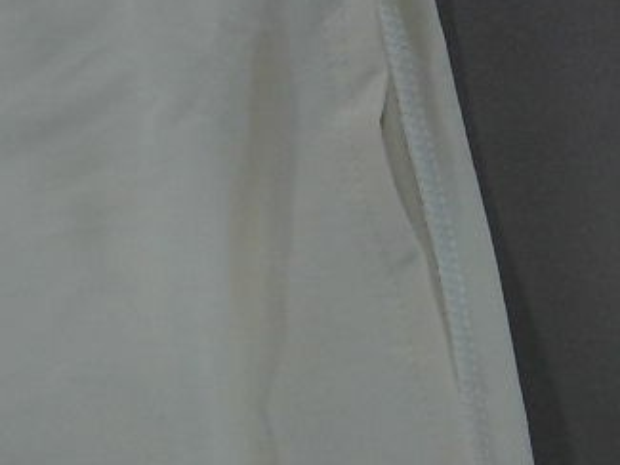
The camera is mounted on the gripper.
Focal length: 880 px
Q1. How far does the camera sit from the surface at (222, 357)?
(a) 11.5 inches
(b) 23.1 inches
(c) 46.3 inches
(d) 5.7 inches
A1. a

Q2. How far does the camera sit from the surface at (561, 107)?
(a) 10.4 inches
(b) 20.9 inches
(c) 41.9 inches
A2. a

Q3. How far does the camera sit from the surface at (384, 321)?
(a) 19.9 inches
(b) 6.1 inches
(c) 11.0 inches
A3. c

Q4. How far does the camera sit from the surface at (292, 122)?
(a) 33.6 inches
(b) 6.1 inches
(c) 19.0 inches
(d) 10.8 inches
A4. d

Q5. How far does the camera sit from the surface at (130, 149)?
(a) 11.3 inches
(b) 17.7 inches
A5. a

